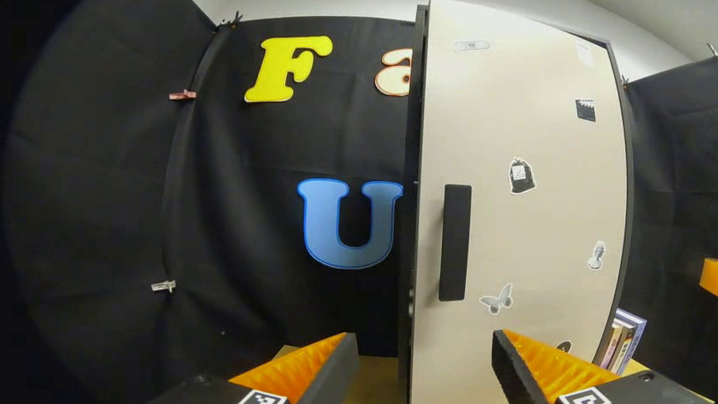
(1) Say whether the surface at (x=254, y=94) is located less than 63 in from the camera that shot this. Yes or no?
Solution: Yes
(2) Say whether the surface at (x=385, y=79) is located less than 60 in from the camera that shot this. Yes or no?
Solution: Yes
(3) Say whether the surface at (x=320, y=272) is located less than 60 in from the camera that shot this. Yes or no?
Solution: Yes
(4) Say whether the surface at (x=259, y=236) is located less than 70 in from the camera that shot this. Yes or no?
Solution: Yes
(5) Say whether the surface at (x=318, y=168) is located less than 70 in from the camera that shot this. Yes or no?
Solution: Yes
(6) Say whether the surface at (x=333, y=71) is located less than 20 in from the camera that shot this. Yes or no?
Solution: No
(7) What depth does the camera see the surface at (x=239, y=71) at? Round it.
Solution: About 38 in
(8) Work out how far the surface at (x=254, y=94) is from the surface at (x=320, y=272). Round it.
Solution: About 30 in
